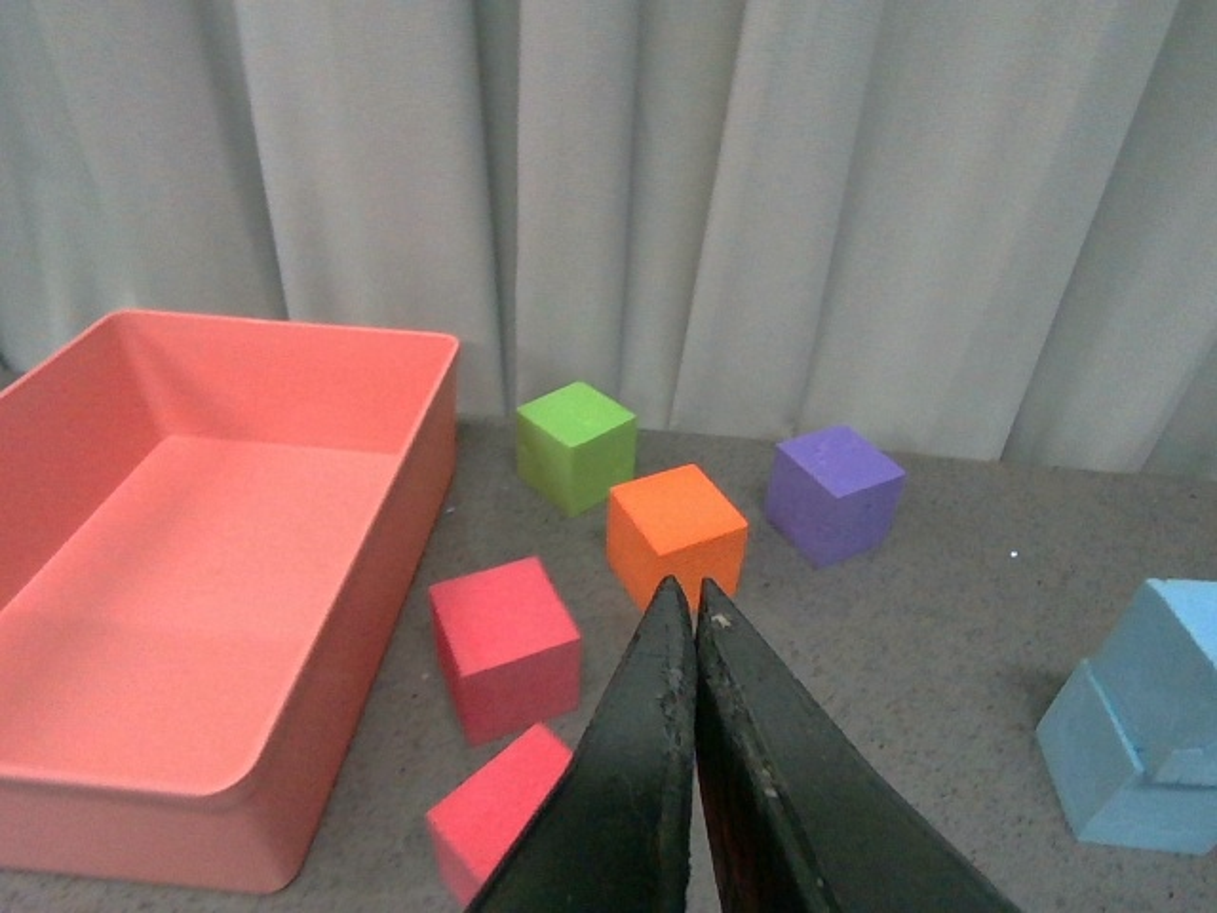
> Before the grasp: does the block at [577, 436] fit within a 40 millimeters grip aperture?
no
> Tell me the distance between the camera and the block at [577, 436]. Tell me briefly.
The block at [577, 436] is at a depth of 502 millimeters.
